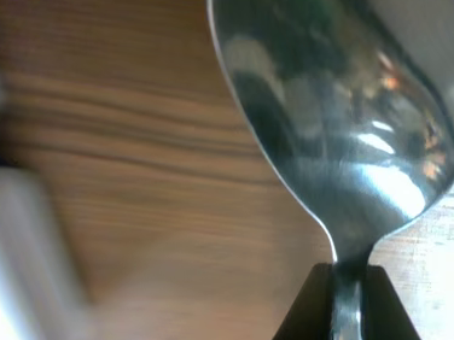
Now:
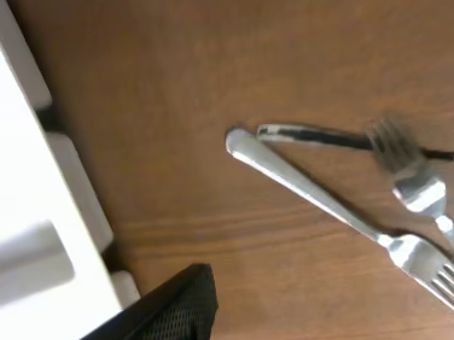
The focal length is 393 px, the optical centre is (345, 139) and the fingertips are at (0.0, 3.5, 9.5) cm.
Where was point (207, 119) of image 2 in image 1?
out of view
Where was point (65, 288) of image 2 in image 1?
out of view
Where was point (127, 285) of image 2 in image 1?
[12, 196]
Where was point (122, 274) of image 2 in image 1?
[8, 174]
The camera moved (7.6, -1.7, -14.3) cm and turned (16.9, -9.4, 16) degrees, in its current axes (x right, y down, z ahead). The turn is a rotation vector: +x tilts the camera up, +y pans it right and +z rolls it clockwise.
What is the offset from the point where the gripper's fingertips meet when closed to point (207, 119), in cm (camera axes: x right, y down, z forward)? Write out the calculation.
Same point in image 1: out of view, so can't triangulate
Depth: about 25.7 cm
Right of the camera = (x - centre x) * depth / focal length = (207 - 345) * 25.7 / 393 = -9.0 cm
Down from the camera = (y - centre y) * depth / focal length = (119 - 139) * 25.7 / 393 = -1.3 cm
From the fingertips = (right, down, depth) - fingertips = (-9.0, -1.3, 25.7) - (0.0, 3.5, 9.5) = (-9.0, -4.8, 16.2) cm
Between the fingers? no
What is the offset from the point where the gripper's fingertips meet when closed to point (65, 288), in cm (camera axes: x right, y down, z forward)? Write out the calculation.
Same point in image 1: out of view, so can't triangulate
Depth: about 23.0 cm
Right of the camera: about -16.6 cm
Down from the camera: about 8.9 cm
From the fingertips = (right, down, depth) - fingertips = (-16.6, 8.9, 23.0) - (0.0, 3.5, 9.5) = (-16.6, 5.4, 13.5) cm
Between the fingers? no
